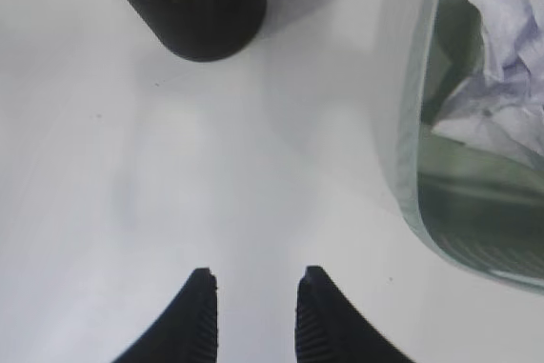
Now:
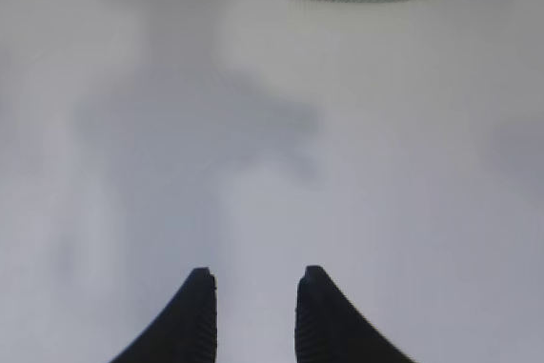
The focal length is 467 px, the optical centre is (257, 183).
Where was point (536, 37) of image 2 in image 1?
out of view
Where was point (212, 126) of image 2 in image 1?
hidden
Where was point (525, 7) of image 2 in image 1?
out of view
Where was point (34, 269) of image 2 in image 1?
out of view
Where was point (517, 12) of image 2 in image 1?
out of view
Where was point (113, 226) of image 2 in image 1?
out of view
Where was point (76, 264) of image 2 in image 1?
out of view
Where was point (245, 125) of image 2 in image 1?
out of view
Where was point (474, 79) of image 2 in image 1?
out of view
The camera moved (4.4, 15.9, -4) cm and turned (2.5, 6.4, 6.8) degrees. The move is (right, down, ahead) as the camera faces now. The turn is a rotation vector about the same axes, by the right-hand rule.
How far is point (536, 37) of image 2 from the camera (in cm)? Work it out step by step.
Match in image 1: out of view, so can't triangulate
Estimated depth ≈ 33.5 cm
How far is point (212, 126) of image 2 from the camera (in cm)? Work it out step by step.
Match in image 1: hidden, so can't triangulate
Estimated depth ≈ 33.0 cm
